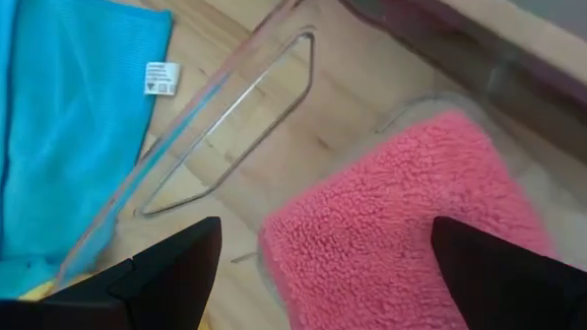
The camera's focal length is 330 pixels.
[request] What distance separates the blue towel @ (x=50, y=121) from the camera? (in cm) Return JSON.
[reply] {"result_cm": 25.4}
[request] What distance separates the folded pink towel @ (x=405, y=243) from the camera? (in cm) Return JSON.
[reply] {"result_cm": 12.1}
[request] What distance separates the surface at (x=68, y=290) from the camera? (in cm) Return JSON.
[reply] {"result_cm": 6.0}
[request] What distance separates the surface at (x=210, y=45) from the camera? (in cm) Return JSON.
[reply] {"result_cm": 22.6}
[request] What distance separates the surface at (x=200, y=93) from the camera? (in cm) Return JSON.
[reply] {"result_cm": 22.6}
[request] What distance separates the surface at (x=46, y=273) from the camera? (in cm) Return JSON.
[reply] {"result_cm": 24.8}
